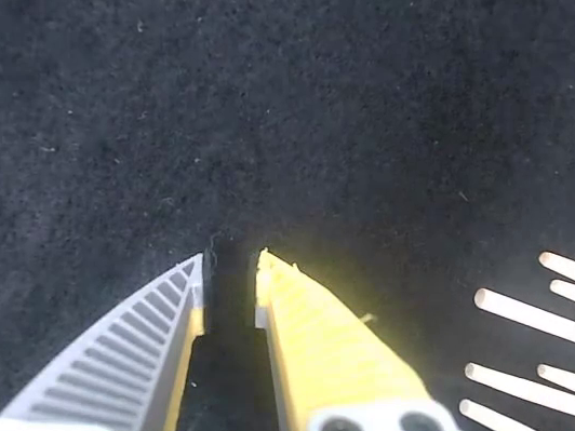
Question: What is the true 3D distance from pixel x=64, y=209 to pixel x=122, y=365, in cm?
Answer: approximately 5 centimeters

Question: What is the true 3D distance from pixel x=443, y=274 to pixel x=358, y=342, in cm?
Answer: approximately 6 centimeters

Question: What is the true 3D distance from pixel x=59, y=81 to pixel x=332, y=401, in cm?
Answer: approximately 10 centimeters

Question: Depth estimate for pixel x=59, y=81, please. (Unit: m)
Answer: approximately 0.12 meters

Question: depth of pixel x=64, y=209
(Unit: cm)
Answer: approximately 12 centimeters

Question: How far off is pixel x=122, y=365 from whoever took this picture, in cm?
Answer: approximately 9 centimeters

